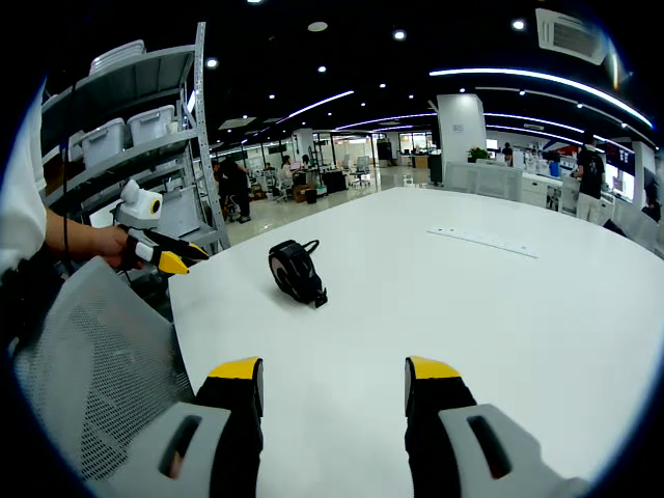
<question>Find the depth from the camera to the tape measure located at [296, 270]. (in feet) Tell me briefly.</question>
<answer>Close to 1ft.</answer>
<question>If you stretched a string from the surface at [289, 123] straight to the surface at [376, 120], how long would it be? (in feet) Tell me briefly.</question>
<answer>Somewhere around 8ft.</answer>
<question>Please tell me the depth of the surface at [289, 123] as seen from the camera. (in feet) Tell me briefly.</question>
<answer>Approximately 17ft.</answer>
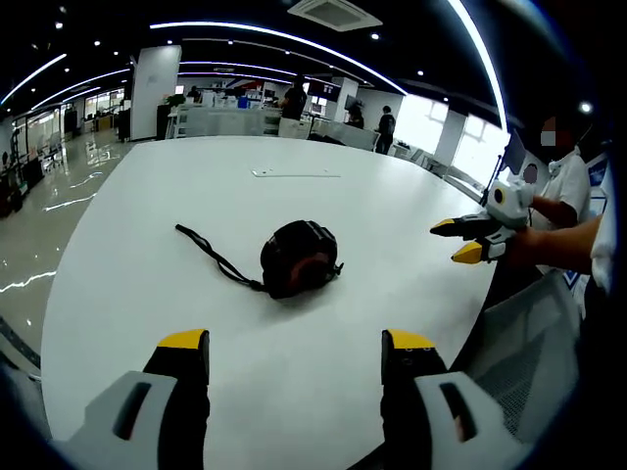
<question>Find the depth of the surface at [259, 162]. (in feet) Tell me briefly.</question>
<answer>Close to 2ft.</answer>
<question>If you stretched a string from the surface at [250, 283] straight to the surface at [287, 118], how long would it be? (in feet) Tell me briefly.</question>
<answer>Somewhere around 10ft.</answer>
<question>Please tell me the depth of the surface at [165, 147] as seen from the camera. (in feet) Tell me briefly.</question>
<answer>Approximately 2ft.</answer>
